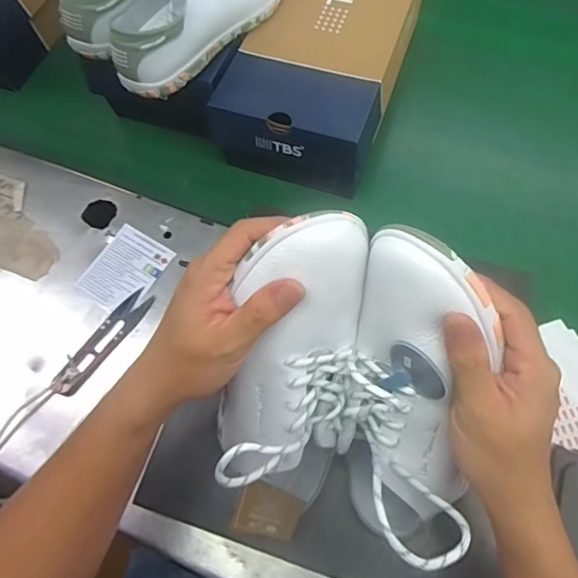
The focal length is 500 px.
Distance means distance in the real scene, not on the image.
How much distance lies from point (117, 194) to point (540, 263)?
1.632ft

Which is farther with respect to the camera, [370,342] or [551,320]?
[551,320]

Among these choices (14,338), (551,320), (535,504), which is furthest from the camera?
(14,338)

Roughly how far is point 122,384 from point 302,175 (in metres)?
0.32

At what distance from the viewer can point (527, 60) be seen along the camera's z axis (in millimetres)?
639

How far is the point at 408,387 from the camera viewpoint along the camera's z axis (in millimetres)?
309

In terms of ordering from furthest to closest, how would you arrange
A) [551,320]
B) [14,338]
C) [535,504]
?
[14,338] → [551,320] → [535,504]

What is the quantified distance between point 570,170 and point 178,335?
511 millimetres

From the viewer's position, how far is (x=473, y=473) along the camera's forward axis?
0.30m

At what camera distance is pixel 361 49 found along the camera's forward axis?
1.701 ft

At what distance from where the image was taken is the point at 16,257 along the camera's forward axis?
58.5 cm

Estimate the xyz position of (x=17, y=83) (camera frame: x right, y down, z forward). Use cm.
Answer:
(-37.8, -29.4, 68.7)

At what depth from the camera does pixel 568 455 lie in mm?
454

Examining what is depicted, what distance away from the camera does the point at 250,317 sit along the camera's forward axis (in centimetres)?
29.6

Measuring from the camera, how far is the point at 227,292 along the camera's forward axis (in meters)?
0.31

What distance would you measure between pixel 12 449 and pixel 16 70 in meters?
0.48

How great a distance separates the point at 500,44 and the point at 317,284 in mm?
580

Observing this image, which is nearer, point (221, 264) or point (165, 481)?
point (221, 264)

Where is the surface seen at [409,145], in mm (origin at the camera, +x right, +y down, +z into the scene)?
(157, -187, 615)

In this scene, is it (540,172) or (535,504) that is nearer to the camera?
(535,504)

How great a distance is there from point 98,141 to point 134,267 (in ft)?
0.66

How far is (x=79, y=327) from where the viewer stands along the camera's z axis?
558mm

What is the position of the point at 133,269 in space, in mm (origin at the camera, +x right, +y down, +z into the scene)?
(-168, -30, 573)
